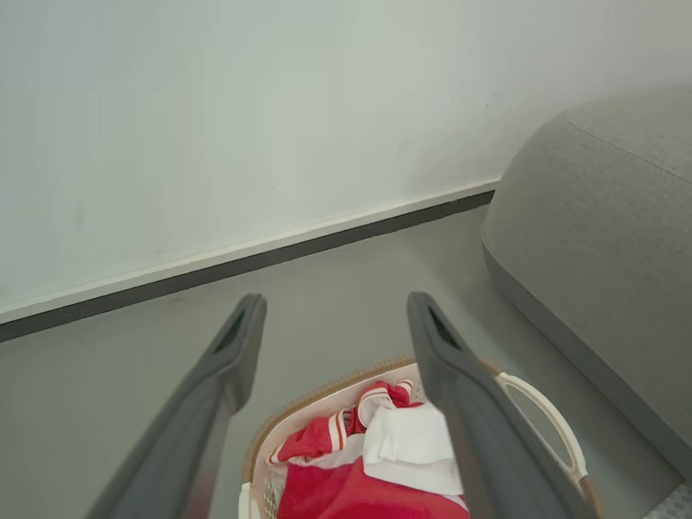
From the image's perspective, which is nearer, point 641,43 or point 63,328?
point 63,328

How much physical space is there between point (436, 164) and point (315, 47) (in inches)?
13.89

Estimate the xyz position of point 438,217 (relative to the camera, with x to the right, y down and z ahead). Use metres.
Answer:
(0.220, -0.100, 0.854)

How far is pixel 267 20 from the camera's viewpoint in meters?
0.47

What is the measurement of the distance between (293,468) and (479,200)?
745 mm

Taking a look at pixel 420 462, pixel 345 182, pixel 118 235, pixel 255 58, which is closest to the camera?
pixel 420 462

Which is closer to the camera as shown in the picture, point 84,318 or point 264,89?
point 264,89

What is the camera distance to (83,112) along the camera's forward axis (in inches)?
17.13

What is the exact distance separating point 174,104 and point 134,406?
447mm

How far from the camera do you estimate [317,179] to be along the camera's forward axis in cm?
65.1

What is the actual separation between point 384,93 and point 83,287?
2.022ft

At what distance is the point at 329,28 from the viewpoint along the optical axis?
504mm

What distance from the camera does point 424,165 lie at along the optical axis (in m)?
0.74

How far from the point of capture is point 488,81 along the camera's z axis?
676 mm

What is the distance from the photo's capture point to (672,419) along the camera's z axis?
39.2cm

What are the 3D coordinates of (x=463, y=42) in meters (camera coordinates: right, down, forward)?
(0.197, -0.364, 0.603)

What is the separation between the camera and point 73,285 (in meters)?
0.57

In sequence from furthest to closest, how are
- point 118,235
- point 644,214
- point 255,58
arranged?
point 118,235
point 255,58
point 644,214

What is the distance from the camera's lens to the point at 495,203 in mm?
571

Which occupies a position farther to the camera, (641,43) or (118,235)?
(641,43)

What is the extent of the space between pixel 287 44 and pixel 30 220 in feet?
1.48

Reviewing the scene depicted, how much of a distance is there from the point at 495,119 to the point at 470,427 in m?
0.80

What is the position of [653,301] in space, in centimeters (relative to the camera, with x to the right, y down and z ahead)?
(33.2, 4.6, 38.1)
